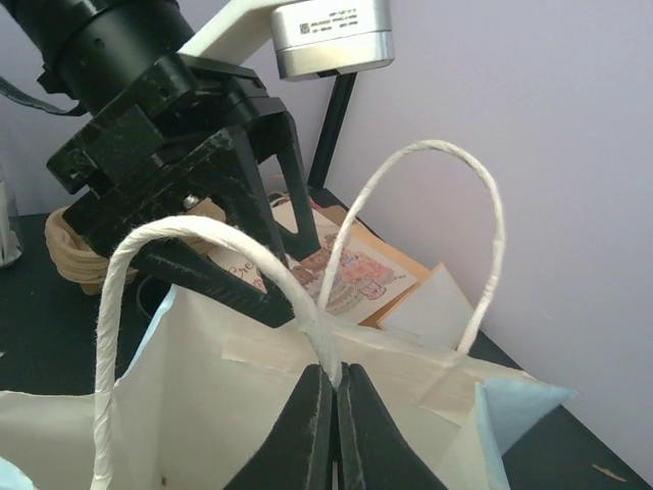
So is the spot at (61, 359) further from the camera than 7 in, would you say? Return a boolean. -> true
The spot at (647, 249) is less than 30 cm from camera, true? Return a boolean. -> false
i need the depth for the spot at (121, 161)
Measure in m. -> roughly 0.13 m
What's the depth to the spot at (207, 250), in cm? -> roughly 56 cm
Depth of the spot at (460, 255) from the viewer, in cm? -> roughly 68 cm
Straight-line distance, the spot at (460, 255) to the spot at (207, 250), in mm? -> roughly 416 mm
